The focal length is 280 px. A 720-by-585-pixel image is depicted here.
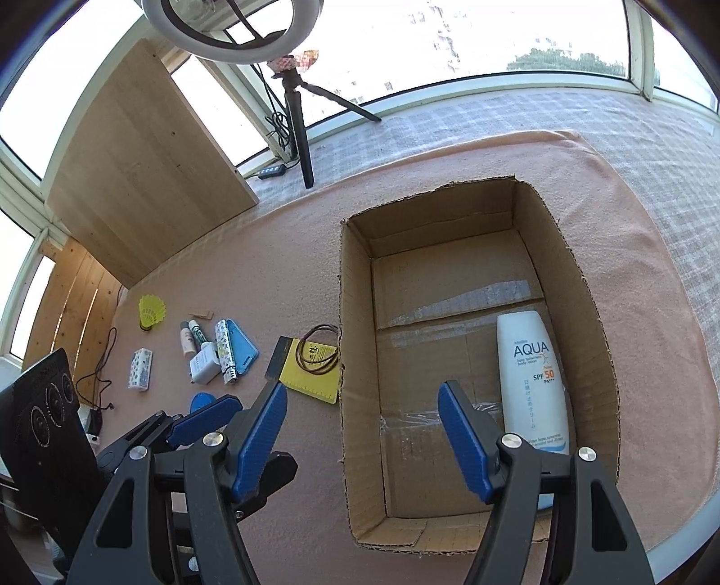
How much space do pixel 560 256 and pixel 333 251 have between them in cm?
23.7

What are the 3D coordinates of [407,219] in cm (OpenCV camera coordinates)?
(4.1, -8.4, 23.8)

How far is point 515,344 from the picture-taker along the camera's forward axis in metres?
0.172

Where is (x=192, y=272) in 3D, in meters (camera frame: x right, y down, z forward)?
(-0.314, -0.074, 0.446)

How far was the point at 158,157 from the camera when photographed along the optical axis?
1.096 feet

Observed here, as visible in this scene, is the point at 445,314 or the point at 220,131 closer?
the point at 445,314

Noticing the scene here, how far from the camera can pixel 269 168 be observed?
46.8cm

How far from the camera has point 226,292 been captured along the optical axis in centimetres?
37.1

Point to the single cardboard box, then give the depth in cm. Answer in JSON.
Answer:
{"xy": [355, 342], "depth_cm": 20.6}

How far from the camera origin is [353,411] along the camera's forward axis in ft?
0.585

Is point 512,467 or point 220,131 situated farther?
point 220,131

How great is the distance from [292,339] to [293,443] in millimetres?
107

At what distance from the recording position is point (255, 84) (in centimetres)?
33.3

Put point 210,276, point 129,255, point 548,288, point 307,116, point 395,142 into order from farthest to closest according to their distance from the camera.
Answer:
1. point 129,255
2. point 307,116
3. point 210,276
4. point 395,142
5. point 548,288

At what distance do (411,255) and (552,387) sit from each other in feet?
0.575

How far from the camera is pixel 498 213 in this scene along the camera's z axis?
0.736ft

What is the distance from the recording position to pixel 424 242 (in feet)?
0.848

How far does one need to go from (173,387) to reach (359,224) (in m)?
0.360
